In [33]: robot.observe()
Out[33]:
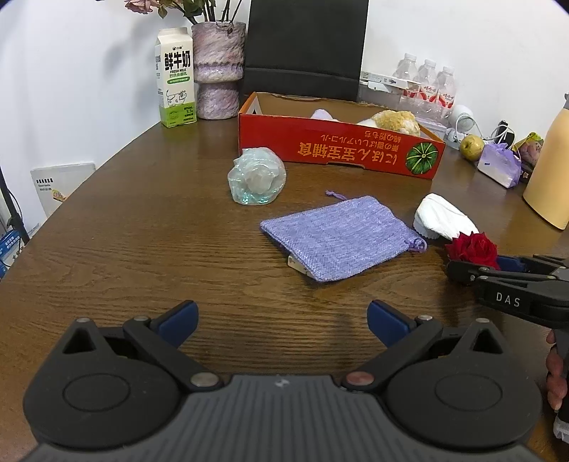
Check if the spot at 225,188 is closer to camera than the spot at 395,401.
No.
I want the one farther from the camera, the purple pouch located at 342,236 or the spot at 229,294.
purple pouch located at 342,236
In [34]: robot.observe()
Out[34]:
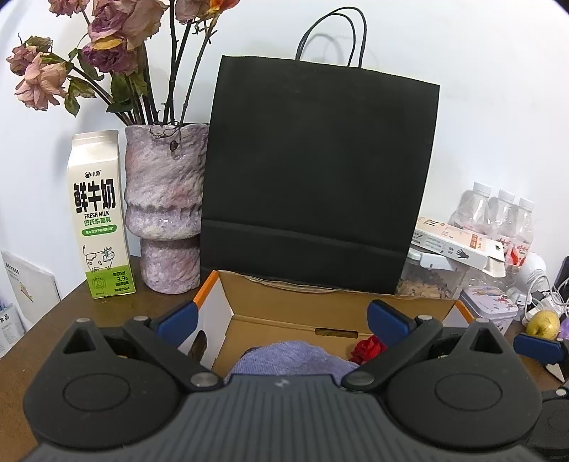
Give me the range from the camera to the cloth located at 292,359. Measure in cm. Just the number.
23.8
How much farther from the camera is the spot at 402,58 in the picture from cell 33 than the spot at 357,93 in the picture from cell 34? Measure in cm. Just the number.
29.4
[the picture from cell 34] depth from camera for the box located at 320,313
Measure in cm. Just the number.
32.4
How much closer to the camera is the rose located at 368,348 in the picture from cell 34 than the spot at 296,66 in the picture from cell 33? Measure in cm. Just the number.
22.9
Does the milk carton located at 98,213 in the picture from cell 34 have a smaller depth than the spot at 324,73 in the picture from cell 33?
Yes.
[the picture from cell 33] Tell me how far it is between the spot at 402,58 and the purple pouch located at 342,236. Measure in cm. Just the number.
62.0
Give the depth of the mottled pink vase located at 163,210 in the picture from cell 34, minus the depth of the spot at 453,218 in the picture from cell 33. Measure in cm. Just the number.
5.1
